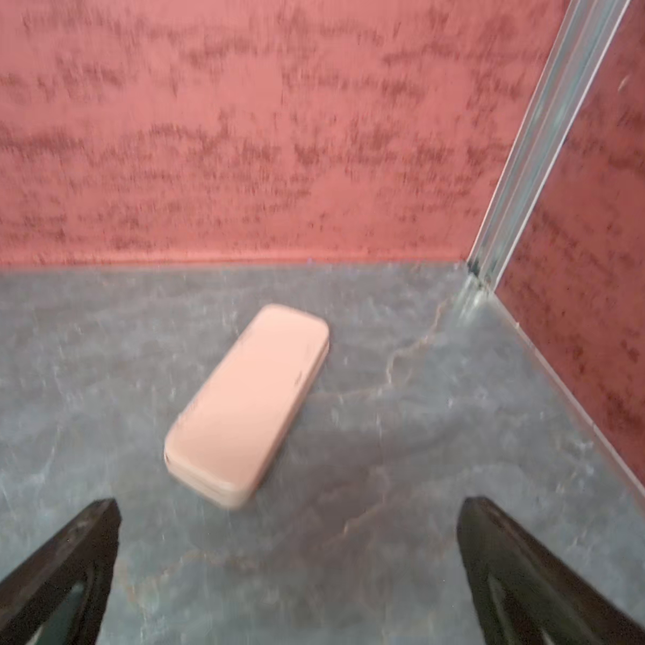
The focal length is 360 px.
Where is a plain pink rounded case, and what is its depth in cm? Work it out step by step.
Position in the image: (249, 402)
Endpoints: (193, 489), (306, 312)
Span in pixels = sqrt((306 - 193)^2 + (489 - 312)^2) = 210 px
Physical span ≈ 16.5 cm
Depth = focal length * physical span / span in pixels = 360 * 16.5 / 210 = 28.3 cm
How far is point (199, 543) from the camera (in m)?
0.225
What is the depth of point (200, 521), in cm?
23.5
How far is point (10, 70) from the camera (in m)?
0.337
